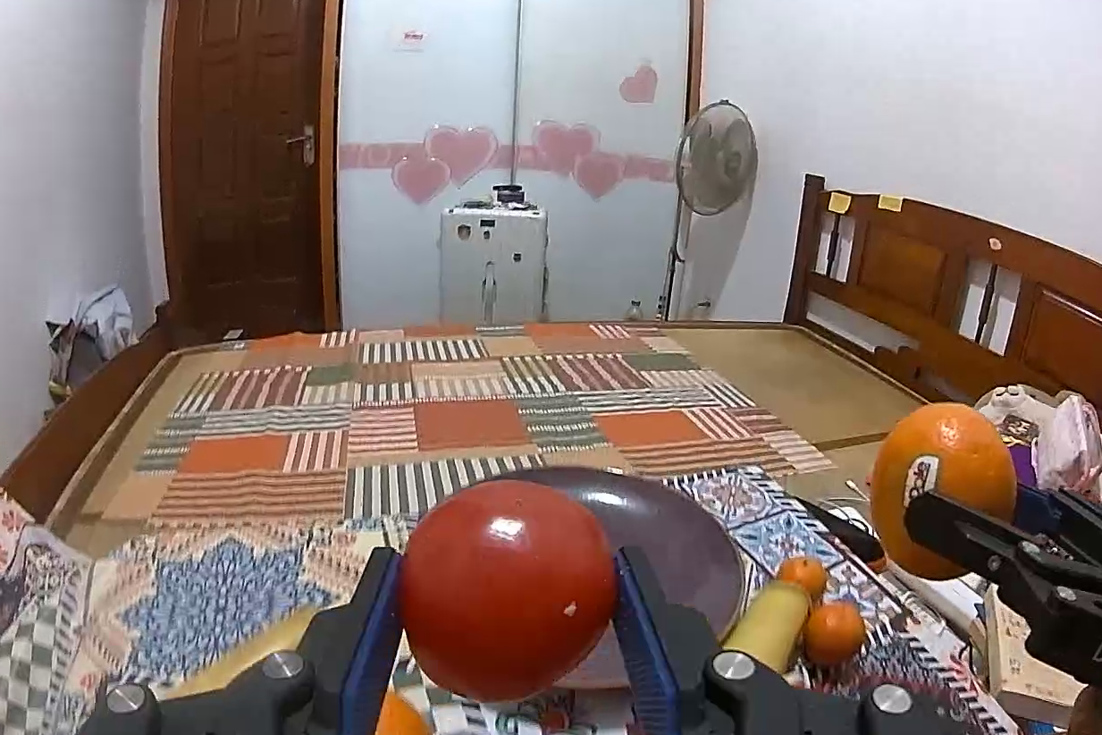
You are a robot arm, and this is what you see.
Q: Which one is deeper in the image, the purple plate or the red tomato?
A: The purple plate.
Q: What's the depth to the wooden headboard at [934, 274] (m)? A rough figure will do.
A: Approximately 1.10 m.
Q: What gripper opening do I need for the red tomato (m)? A rough figure will do.
A: Approximately 0.04 m.
Q: Can you measure the purple plate at [695, 561] to the red tomato at [507, 572] (m)? A rough figure will do.
A: Approximately 0.25 m.
